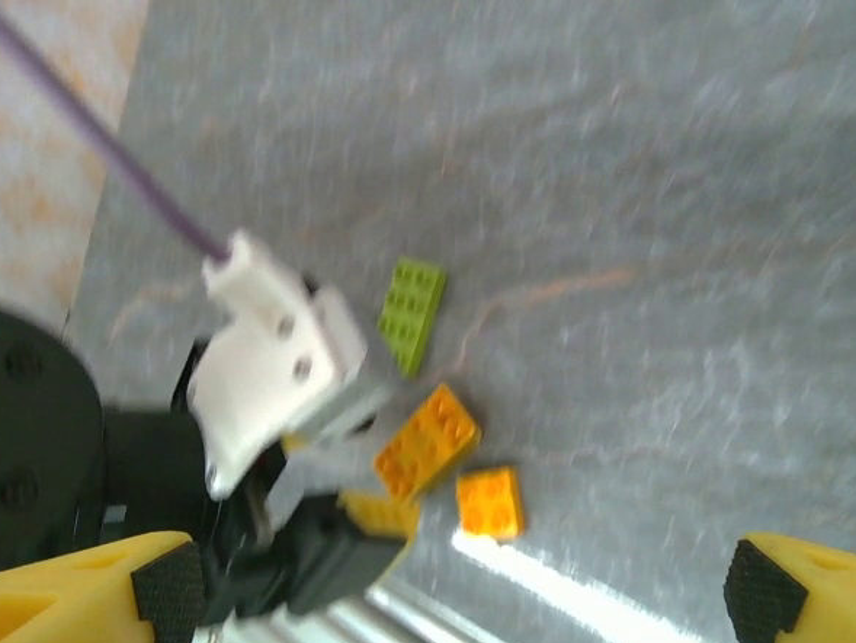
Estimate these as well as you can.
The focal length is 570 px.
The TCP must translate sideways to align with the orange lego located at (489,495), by 1.4 centimetres right.
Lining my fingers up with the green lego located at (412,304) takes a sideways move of 2.9 centimetres left.
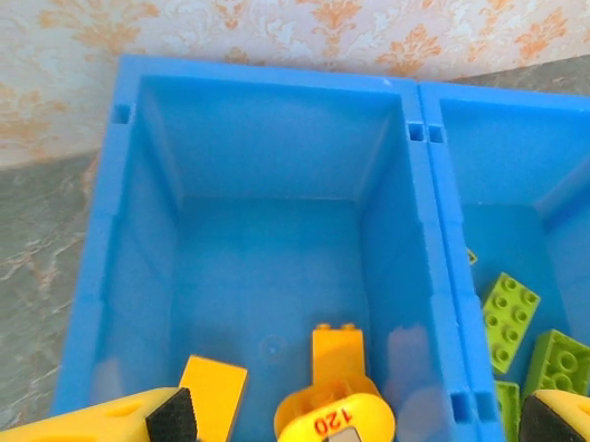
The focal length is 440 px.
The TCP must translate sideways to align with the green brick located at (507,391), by 9.7 centimetres right.
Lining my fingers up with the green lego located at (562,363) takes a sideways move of 13.8 centimetres right.
